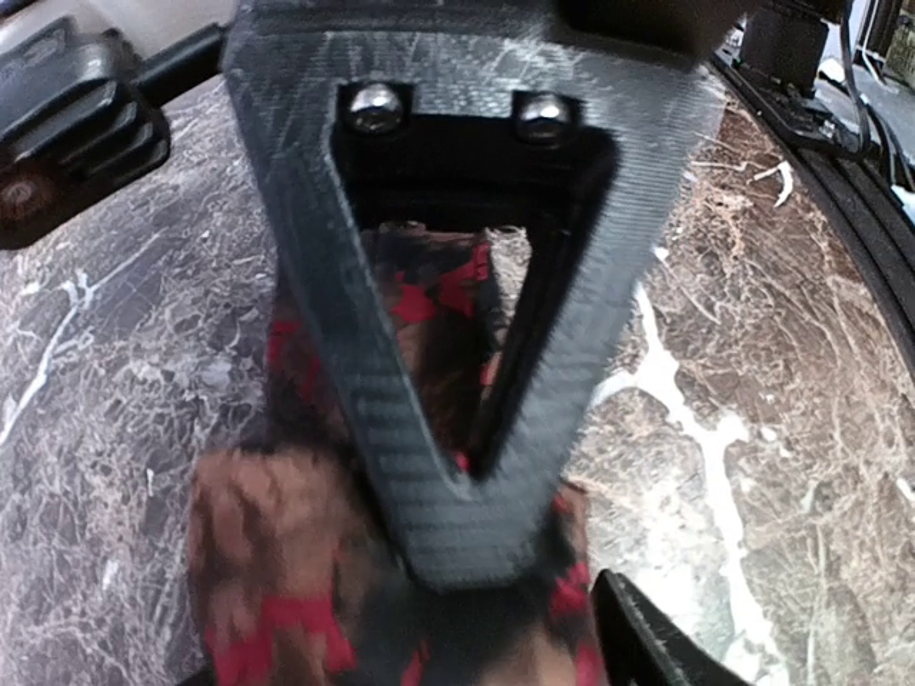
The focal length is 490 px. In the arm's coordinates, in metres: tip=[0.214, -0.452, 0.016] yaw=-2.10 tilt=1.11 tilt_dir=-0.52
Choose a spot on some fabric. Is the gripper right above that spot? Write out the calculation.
Fabric: at (306, 599)
Spot straight below the gripper: (457, 605)
Offset right in the image ≈ -0.018 m
Offset up in the image ≈ -0.007 m
Image right, in the arm's axes = (cos(yaw), sin(yaw)) = (cos(-2.10), sin(-2.10)) = (-0.505, -0.863)
Image up, in the arm's axes = (-sin(yaw), cos(yaw)) = (0.863, -0.505)
Move = offset right * image right + offset up * image up = -0.018 * (-0.505, -0.863) + (-0.007) * (0.863, -0.505) = (0.003, 0.019) m
Goal = tip + move = (0.214, -0.452) + (0.003, 0.019) = (0.217, -0.433) m
Distance to move = sqrt(0.003^2 + 0.019^2) = 0.019 m
Lined up (within 0.02 m)? 0.019 < 0.02, so yes
